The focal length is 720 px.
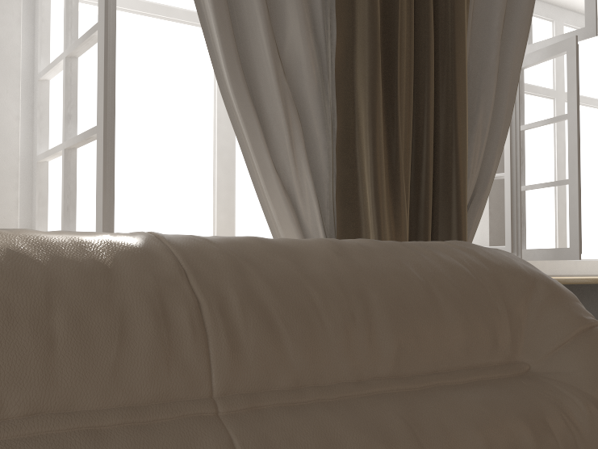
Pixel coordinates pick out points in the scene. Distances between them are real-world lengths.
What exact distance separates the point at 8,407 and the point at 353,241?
0.73 m

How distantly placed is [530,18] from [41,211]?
71.7 inches

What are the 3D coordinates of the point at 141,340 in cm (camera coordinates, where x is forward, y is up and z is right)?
(89, -14, -20)

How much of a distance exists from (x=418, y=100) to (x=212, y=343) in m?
1.43

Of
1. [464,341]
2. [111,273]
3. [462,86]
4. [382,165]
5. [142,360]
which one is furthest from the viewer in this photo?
[462,86]

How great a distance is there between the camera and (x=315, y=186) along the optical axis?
206 centimetres

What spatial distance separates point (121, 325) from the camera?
88 centimetres

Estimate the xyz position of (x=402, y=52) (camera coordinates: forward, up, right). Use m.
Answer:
(2.13, 0.51, 0.30)

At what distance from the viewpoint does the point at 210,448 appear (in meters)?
0.85

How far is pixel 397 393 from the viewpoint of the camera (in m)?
1.07

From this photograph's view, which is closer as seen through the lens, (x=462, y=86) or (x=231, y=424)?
(x=231, y=424)

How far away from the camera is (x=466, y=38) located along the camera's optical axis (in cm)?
222

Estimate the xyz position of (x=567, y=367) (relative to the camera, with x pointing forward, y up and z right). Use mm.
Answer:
(1284, -255, 478)

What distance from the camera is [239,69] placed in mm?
1868

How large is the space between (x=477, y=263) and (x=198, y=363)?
661 millimetres

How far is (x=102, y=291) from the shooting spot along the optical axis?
35.5 inches

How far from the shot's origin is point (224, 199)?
109 inches

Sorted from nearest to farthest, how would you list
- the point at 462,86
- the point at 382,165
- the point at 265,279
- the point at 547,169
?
the point at 265,279 < the point at 382,165 < the point at 462,86 < the point at 547,169

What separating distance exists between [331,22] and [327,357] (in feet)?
4.29

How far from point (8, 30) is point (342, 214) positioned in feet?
4.00

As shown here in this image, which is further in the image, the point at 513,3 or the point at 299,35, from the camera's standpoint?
the point at 513,3

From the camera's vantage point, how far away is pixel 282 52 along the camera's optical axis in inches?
78.4
